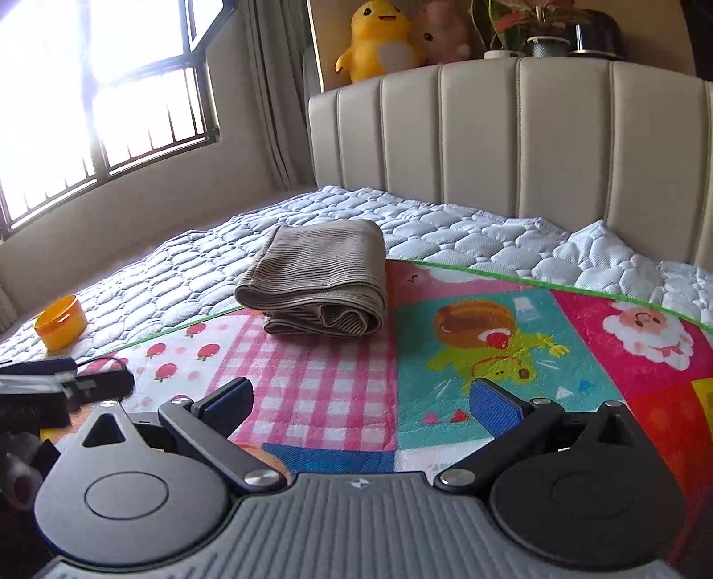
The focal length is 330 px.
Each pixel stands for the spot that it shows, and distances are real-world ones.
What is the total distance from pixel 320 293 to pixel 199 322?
0.20 meters

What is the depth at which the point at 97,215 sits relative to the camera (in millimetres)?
1213

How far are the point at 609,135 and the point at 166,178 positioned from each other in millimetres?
1742

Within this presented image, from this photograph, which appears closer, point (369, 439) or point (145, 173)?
point (369, 439)

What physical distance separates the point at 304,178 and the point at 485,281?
159.2 cm

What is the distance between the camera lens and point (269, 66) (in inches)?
54.47

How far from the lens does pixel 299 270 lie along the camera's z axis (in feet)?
1.23

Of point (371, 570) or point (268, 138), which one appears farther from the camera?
point (268, 138)

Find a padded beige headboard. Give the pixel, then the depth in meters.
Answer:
(512, 147), 0.529 meters

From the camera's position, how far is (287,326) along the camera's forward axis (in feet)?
1.19

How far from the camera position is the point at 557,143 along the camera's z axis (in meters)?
0.46

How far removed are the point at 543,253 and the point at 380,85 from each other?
582mm

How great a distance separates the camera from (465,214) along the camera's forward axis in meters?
0.63

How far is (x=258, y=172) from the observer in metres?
1.67

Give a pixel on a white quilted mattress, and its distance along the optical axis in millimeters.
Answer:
(187, 267), 633 millimeters

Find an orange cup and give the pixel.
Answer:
(60,322)

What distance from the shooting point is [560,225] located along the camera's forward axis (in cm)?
51.7

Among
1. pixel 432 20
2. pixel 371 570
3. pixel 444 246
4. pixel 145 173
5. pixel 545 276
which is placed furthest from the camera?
pixel 145 173

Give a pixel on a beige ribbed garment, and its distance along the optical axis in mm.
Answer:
(316, 280), 356 mm

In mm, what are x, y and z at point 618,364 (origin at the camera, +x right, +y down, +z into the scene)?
(233, 57, 229)

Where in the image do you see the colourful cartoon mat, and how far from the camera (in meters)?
(490, 338), 0.312 meters

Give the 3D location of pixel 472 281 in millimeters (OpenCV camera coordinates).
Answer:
(140, -25, 398)
